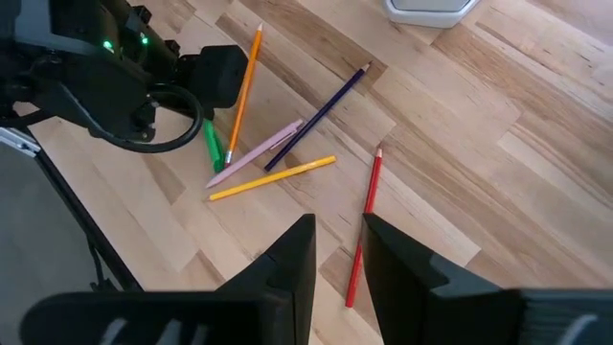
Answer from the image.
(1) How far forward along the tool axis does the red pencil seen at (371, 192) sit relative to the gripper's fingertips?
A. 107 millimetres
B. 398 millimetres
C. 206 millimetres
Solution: C
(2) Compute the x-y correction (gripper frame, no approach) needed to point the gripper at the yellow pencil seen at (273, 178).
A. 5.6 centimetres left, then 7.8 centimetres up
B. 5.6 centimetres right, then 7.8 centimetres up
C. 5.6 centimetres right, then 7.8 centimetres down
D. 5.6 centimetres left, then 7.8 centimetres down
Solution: D
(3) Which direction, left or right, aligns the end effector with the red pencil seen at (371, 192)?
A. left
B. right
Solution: B
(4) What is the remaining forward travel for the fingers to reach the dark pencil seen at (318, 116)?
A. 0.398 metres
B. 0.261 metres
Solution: B
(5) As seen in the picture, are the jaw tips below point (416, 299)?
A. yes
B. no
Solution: B
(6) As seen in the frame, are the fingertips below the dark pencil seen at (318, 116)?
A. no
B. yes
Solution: B
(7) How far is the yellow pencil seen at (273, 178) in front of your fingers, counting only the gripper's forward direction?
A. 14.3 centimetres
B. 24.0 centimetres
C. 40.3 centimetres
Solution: B
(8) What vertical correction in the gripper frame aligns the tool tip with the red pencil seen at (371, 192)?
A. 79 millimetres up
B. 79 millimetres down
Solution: B
